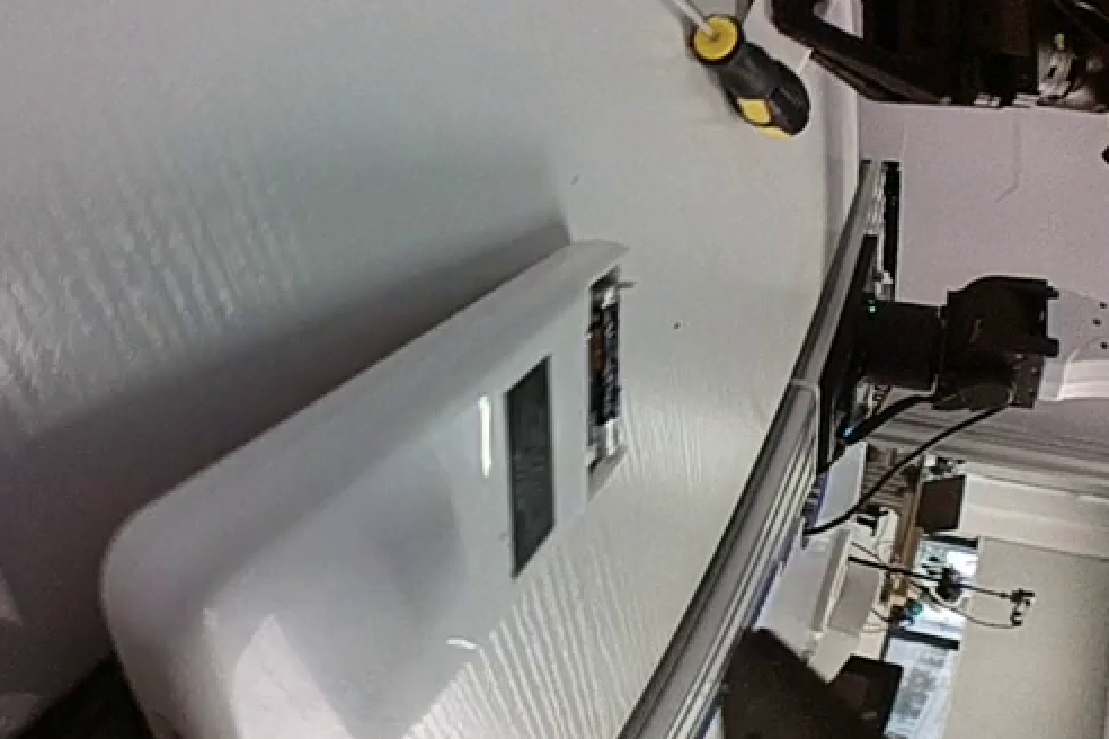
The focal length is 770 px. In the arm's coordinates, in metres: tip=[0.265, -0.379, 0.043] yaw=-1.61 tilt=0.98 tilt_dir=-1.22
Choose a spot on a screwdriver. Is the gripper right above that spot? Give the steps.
Screwdriver: at (765, 88)
Going straight down, the gripper lands at: (404, 667)
Offset right in the image ≈ 0.191 m
Offset up in the image ≈ 0.102 m
Image right, in the arm's axes = (cos(yaw), sin(yaw)) = (cos(-1.61), sin(-1.61)) = (-0.039, -0.999)
Image up, in the arm's axes = (-sin(yaw), cos(yaw)) = (0.999, -0.039)
Move = offset right × image right + offset up × image up = 0.191 × (-0.039, -0.999) + 0.102 × (0.999, -0.039) = (0.094, -0.195) m
New position = tip + move = (0.265, -0.379) + (0.094, -0.195) = (0.359, -0.574) m
Length of the move = √(0.094² + (-0.195)²) = 0.216 m
Lined up (within 0.02 m)? 0.216 ≥ 0.02, so no
